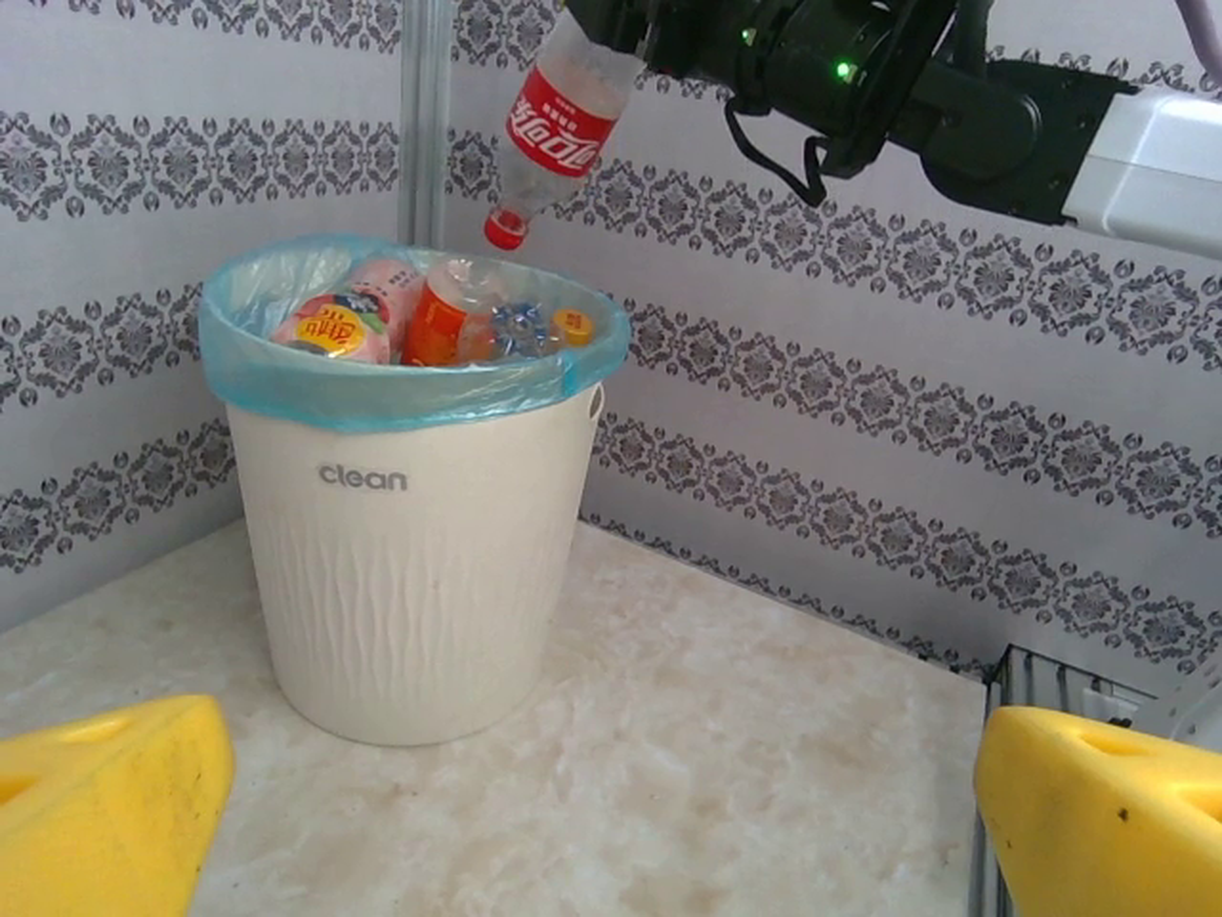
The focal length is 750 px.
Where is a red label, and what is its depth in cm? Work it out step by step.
Location: (548, 128)
Endpoints: (516, 100), (596, 156)
Span in pixels = sqrt((596 - 516)^2 + (156 - 100)^2) = 98 px
Actual span: about 5.4 cm
Distance from the camera = focal length * actual span / span in pixels = 750 * 5.4 / 98 = 41.3 cm
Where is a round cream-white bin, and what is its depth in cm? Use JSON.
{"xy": [409, 549], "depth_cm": 45.9}
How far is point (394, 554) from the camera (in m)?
0.460
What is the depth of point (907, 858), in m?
0.509
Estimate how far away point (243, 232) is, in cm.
68.0
